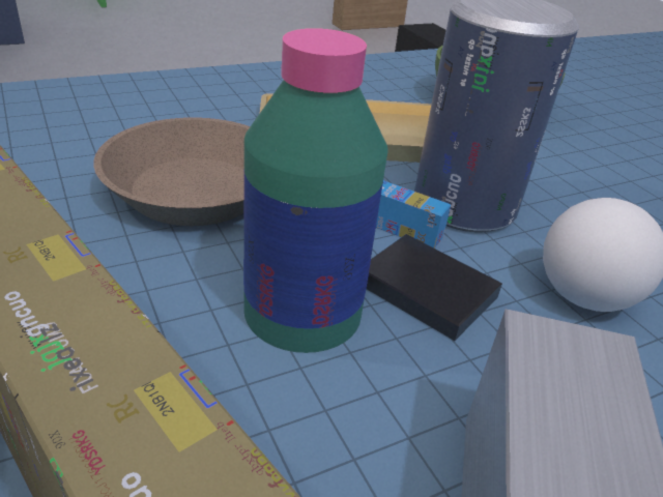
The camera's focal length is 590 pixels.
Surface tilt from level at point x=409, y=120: 0 degrees
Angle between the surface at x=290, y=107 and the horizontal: 59 degrees
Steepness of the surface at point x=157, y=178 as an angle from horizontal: 0 degrees
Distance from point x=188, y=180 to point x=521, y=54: 20.6 centimeters
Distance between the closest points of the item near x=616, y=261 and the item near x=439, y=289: 2.3 centimeters
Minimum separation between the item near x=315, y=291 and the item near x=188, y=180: 4.0 centimeters
